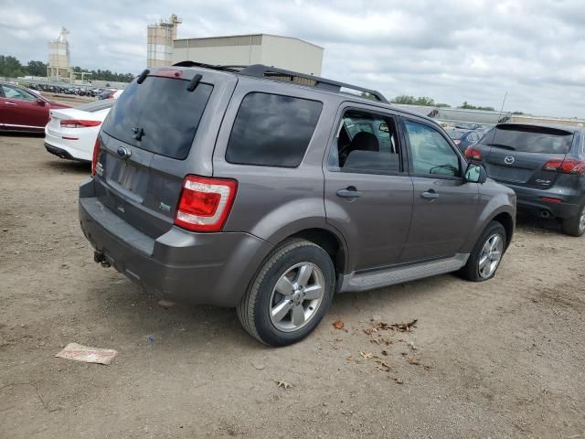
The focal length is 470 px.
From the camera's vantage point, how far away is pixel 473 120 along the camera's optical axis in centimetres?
2034

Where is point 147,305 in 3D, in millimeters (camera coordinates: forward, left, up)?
(3865, 1187, -700)

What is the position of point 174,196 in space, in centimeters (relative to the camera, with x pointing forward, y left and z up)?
(287, 72, 14)

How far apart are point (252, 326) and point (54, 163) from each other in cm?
833

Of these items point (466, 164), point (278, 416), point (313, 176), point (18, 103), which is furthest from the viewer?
point (18, 103)

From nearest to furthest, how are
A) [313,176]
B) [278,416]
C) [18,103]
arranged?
[278,416] < [313,176] < [18,103]

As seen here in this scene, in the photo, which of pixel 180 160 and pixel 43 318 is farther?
pixel 43 318

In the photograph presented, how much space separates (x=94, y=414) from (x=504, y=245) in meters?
4.59

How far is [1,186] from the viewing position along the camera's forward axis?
23.7 ft

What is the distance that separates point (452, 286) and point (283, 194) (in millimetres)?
2811

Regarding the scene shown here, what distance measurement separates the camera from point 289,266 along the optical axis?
125 inches

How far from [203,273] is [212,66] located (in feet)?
4.94

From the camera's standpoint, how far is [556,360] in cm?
367

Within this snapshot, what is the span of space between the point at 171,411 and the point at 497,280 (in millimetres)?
4121

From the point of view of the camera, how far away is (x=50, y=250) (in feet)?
15.8

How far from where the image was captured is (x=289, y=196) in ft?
10.1

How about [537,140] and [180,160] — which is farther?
[537,140]

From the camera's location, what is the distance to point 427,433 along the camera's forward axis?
268 cm

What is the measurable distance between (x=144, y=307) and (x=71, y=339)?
66cm

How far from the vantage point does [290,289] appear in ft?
10.7

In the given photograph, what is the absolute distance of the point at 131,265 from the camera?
10.00 ft

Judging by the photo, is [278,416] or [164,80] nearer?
[278,416]

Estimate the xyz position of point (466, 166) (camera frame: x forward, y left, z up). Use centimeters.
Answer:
(455, -168, 51)
